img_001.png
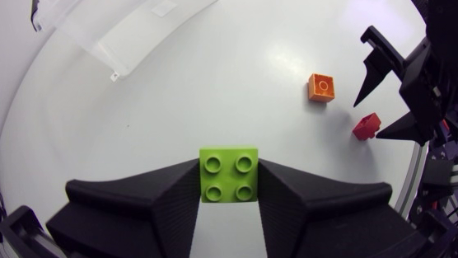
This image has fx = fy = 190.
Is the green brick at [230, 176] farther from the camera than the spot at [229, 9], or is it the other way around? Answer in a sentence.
It would be the spot at [229, 9].
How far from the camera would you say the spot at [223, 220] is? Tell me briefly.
21 cm, roughly.
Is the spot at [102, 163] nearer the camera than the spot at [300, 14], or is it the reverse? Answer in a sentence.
The closer one is the spot at [102, 163].
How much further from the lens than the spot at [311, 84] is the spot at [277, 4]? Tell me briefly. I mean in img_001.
5 cm.
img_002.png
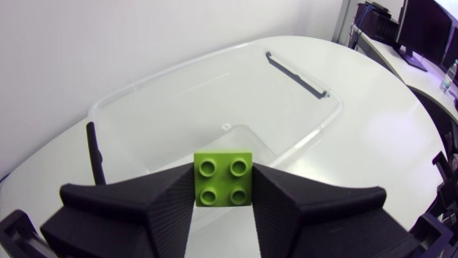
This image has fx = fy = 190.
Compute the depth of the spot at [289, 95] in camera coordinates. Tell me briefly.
29 cm from the camera.
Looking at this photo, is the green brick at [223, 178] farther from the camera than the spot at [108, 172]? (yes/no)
No
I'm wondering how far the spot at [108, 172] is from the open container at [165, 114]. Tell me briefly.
Straight line: 13 cm.
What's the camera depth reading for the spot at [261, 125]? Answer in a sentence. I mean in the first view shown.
Its depth is about 23 cm.
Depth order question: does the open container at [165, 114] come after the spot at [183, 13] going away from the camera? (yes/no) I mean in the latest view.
No
